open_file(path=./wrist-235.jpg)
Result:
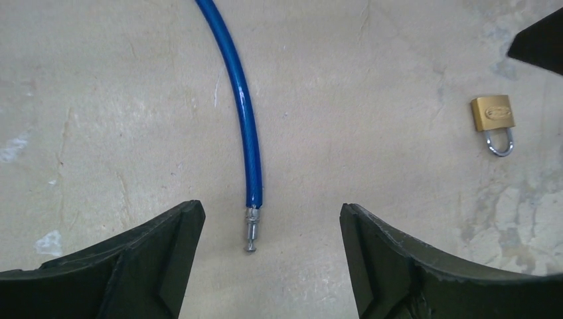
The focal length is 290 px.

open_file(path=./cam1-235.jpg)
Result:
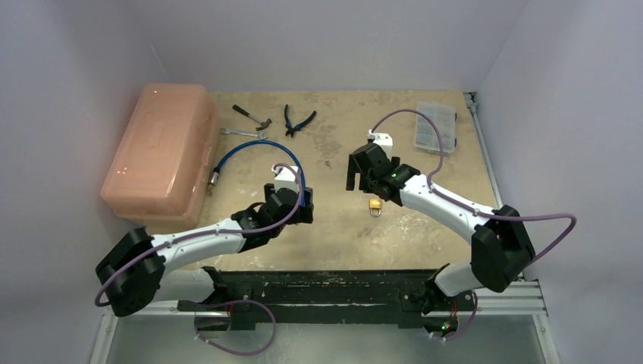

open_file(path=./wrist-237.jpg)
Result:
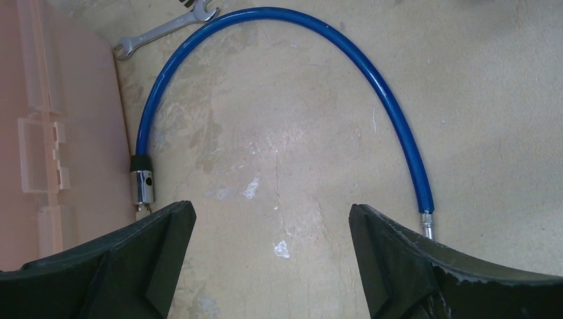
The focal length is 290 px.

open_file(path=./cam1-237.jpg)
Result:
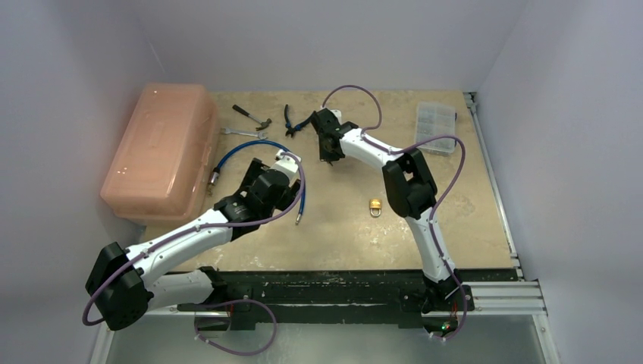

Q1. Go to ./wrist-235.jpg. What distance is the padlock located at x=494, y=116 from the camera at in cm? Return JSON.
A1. {"answer_cm": 26.2}

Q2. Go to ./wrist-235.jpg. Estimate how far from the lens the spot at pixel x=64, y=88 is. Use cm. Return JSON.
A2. {"answer_cm": 20.5}

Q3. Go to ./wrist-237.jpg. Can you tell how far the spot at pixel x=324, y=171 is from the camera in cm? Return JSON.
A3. {"answer_cm": 28.0}

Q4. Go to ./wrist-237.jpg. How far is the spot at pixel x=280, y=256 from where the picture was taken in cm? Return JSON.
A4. {"answer_cm": 28.7}

